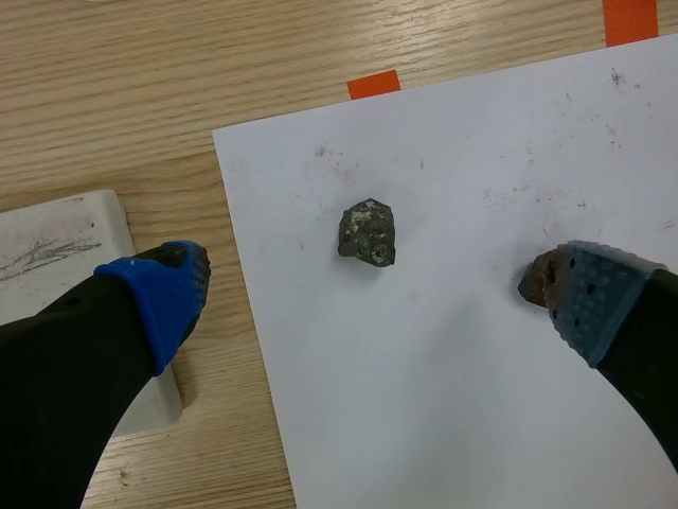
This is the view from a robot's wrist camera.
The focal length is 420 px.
Input: ok so the point at (x=97, y=443) and the white block located at (x=58, y=248), which one is further away from the camera in this shot
Output: The white block located at (x=58, y=248)
Input: Please report the distance between the lens and the point at (x=185, y=72).
Output: Around 16.5 cm
Input: I'd like the distance from the camera to the point at (x=387, y=416).
Output: Around 18.3 cm
Input: Find the depth of the point at (x=565, y=227).
Output: Around 17.1 cm
Input: How far from the camera would you say the point at (x=164, y=402) is?
Output: Around 17.0 cm
Input: Quick one: depth of the point at (x=213, y=278)?
Output: Around 17.6 cm
Input: Tell me how far it is between the point at (x=164, y=402) and the white block located at (x=58, y=248).
Output: Around 7.4 cm
Input: What is the distance between the point at (x=185, y=72) and the point at (x=565, y=227), measured point to point?
Output: Around 16.6 cm
